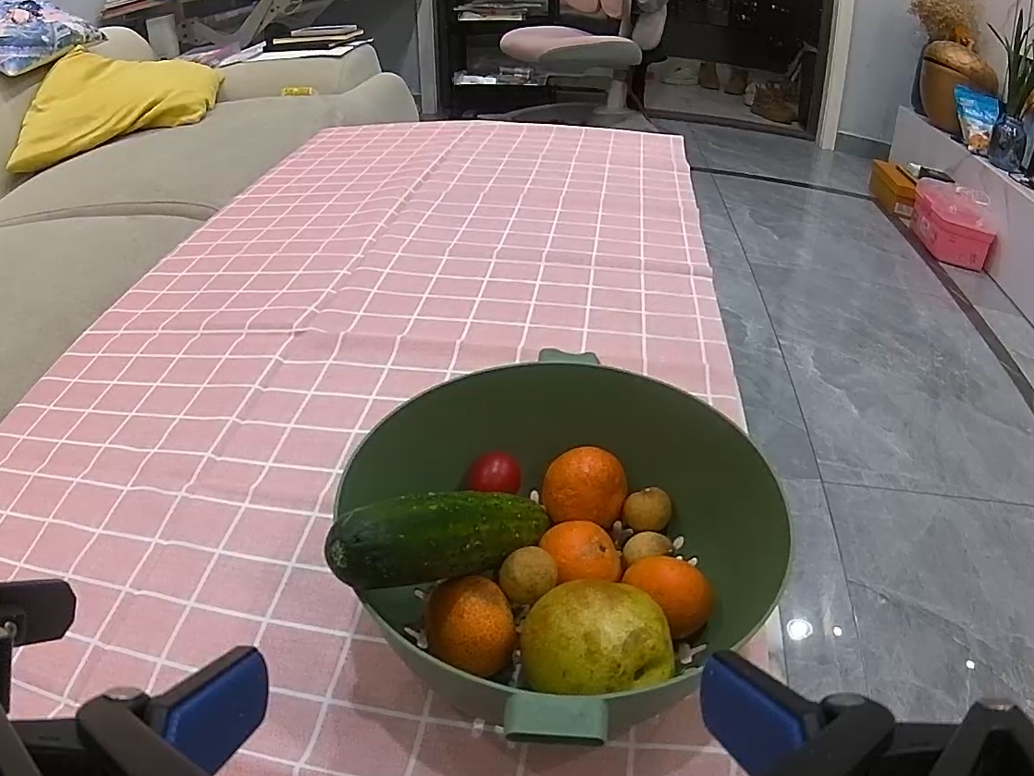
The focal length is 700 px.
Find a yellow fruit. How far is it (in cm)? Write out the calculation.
Position in the image: (591, 637)
Endpoints: (521, 637), (670, 637)
Apparent size = 670 - 521 = 149 px
True size ≈ 6.1 cm
Distance = focal length * true size / apparent size = 700 * 6.1 / 149 = 28.7 cm
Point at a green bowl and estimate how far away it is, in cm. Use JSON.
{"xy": [550, 404], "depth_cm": 36.8}
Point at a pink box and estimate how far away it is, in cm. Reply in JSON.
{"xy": [951, 220], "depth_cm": 156.8}
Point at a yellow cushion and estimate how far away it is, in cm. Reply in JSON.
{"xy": [92, 99], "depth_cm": 112.3}
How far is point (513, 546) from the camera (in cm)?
31.9
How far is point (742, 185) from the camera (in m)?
2.031
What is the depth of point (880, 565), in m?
0.879
